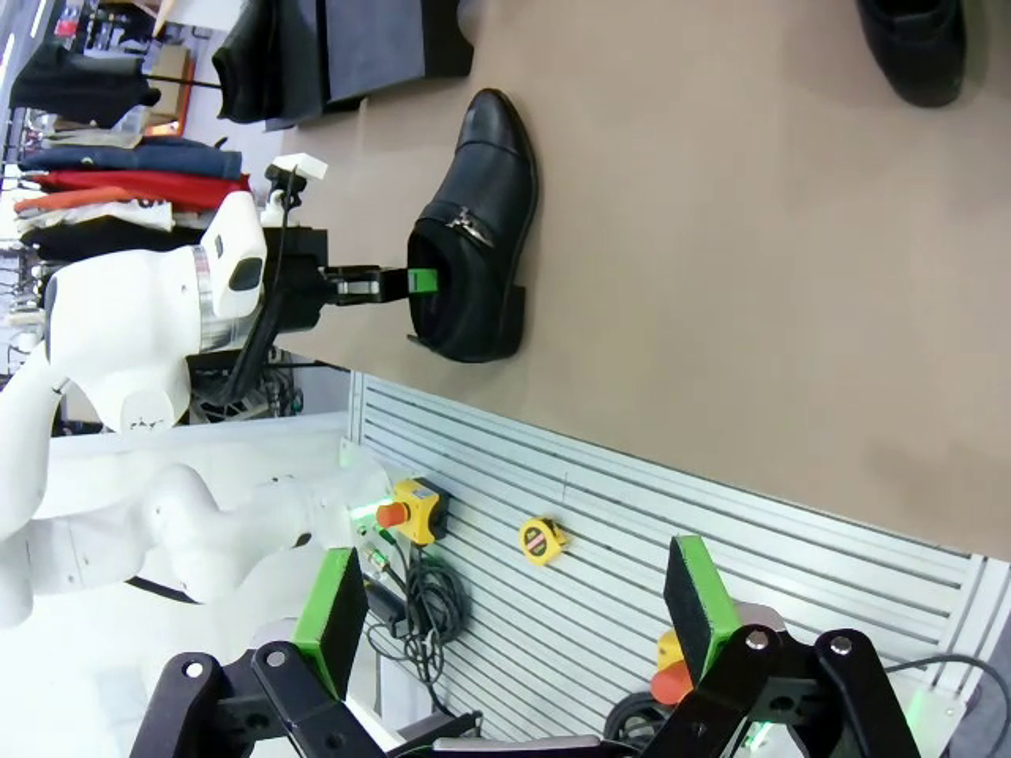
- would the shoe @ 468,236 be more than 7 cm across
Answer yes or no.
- yes
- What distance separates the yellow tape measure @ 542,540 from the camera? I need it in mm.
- around 716 mm
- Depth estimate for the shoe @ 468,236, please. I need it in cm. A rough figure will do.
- around 49 cm
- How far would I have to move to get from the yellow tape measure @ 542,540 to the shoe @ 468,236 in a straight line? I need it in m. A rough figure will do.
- around 0.41 m
